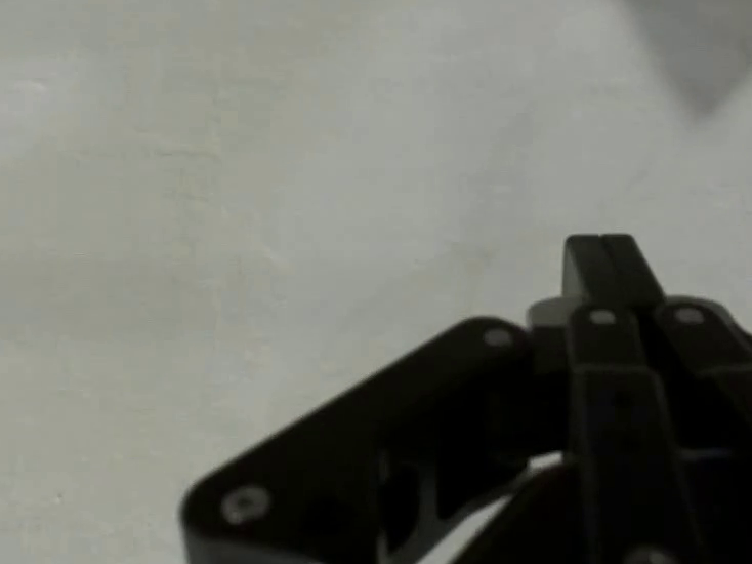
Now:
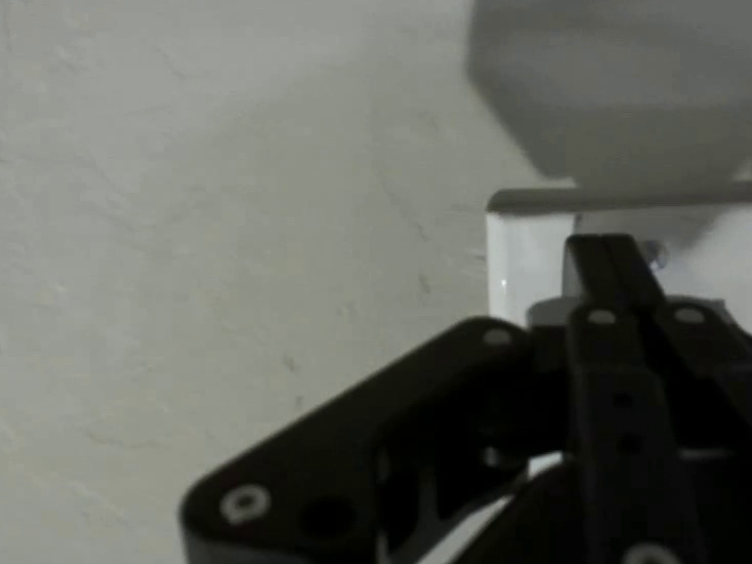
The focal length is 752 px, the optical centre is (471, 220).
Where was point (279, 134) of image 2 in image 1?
hidden
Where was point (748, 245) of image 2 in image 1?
hidden
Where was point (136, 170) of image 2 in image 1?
hidden
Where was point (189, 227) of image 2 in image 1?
hidden
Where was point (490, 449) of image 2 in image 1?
on the gripper
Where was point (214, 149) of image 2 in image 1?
hidden
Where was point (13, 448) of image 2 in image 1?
out of view
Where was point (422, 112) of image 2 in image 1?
hidden
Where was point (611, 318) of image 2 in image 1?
on the gripper
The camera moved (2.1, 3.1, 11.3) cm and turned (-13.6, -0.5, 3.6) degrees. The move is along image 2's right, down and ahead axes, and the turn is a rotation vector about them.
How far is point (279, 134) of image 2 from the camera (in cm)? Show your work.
In image 1: hidden, so can't triangulate
Estimated depth ≈ 19.8 cm
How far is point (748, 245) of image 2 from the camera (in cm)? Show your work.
In image 1: hidden, so can't triangulate
Estimated depth ≈ 18.7 cm
